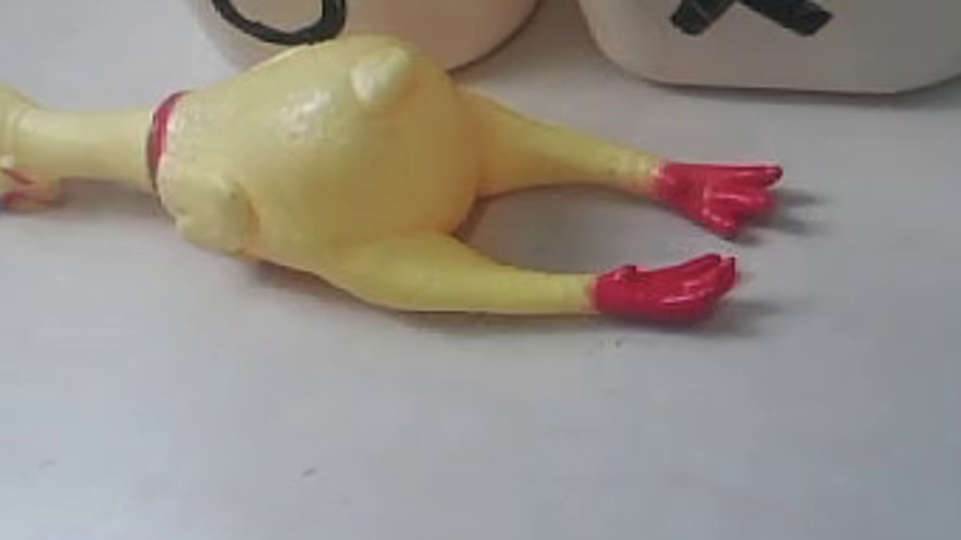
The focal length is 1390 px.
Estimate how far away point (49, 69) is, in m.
0.681
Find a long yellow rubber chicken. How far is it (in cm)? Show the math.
Location: (329, 165)
Opposite edges: (309, 276), (374, 36)
Size in pixels = sqrt((374 - 309)**2 + (276 - 36)**2) = 249 px
Physical size ~ 8.4 cm
Depth = focal length * physical size / size in pixels = 1390 * 8.4 / 249 = 46.9 cm
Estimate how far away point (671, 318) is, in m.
0.447
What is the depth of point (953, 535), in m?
0.370
